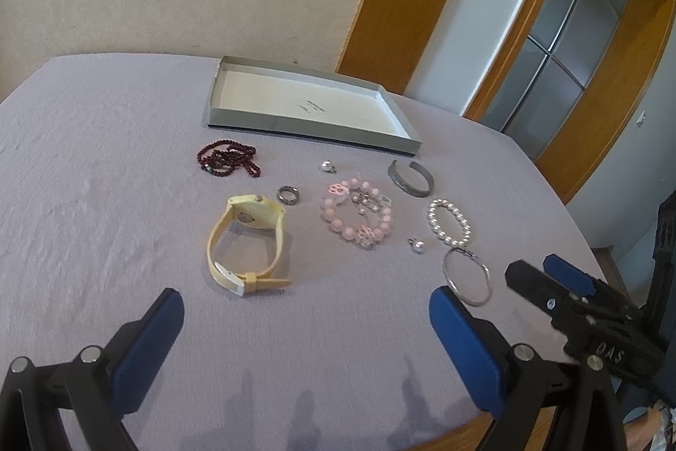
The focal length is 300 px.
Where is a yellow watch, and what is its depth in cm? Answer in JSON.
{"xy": [256, 212], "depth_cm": 23.7}
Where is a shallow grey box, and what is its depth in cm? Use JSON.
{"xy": [269, 96], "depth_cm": 42.5}
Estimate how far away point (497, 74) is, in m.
0.568
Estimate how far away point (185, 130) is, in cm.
32.3
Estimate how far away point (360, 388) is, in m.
0.186
